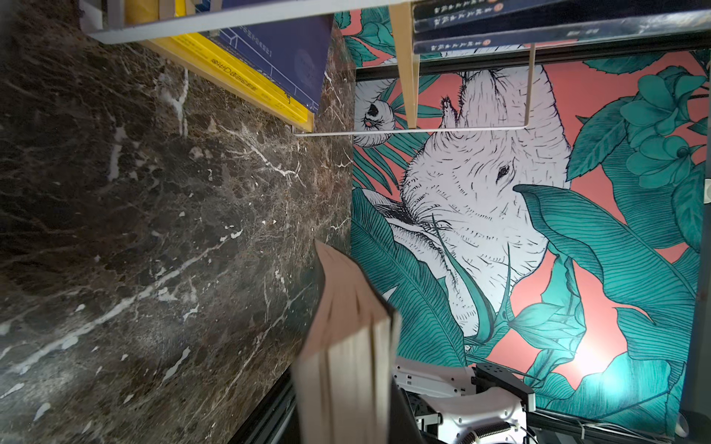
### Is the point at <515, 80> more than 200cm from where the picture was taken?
no

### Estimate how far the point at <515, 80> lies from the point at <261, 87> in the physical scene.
roughly 82.5cm

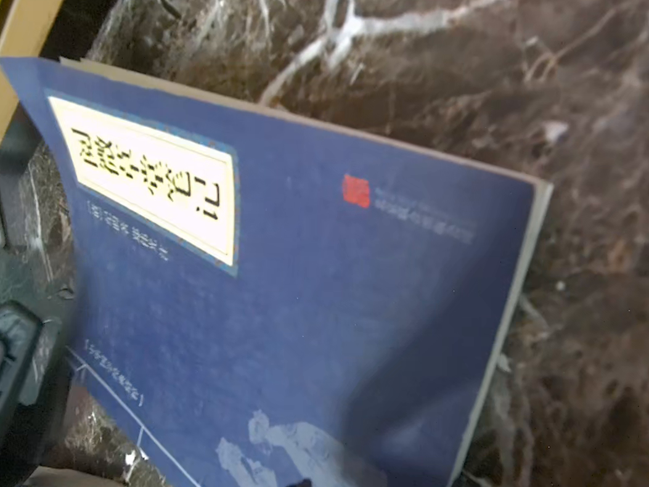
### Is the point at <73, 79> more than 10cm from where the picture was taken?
yes

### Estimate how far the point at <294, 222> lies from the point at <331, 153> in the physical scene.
roughly 2.0cm

